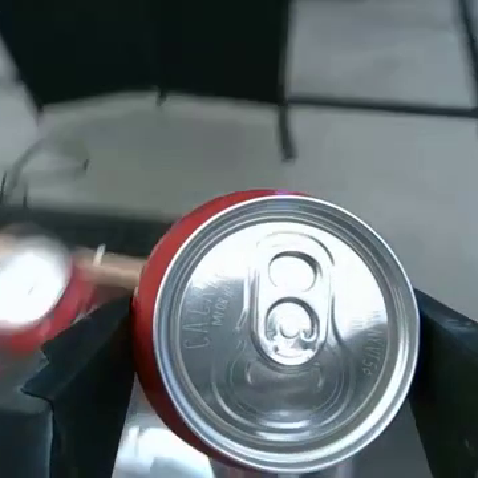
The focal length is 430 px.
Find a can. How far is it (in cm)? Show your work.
Location: (275, 303)
Endpoints: (135, 311), (416, 353)
Size in pixels = √((416 − 135)² + (353 − 311)²) = 284 px
Physical size ≈ 5.6 cm
Depth = focal length × physical size / size in pixels = 430 × 5.6 / 284 = 8.5 cm
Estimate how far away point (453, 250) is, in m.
1.236
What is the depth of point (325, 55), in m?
1.824
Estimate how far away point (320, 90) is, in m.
1.681
